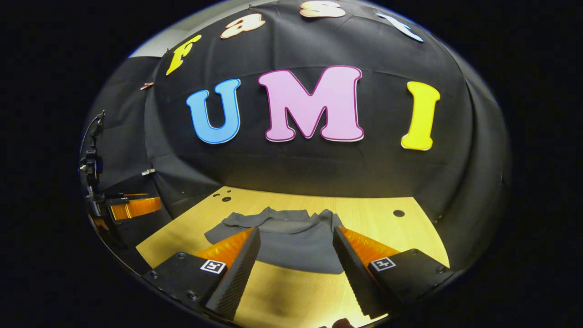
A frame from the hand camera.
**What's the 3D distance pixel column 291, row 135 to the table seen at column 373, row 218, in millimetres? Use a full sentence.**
Measured in 3D, the distance from pixel column 291, row 135 to the table seen at column 373, row 218 is 483 millimetres.

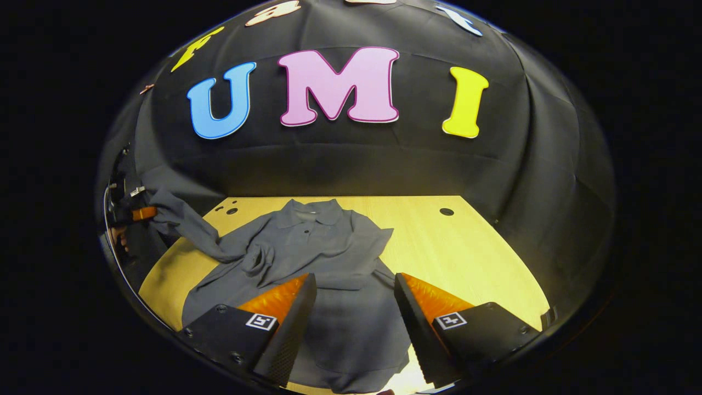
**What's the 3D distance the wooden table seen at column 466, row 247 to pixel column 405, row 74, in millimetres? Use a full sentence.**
Measured in 3D, the distance from the wooden table seen at column 466, row 247 to pixel column 405, row 74 is 581 millimetres.

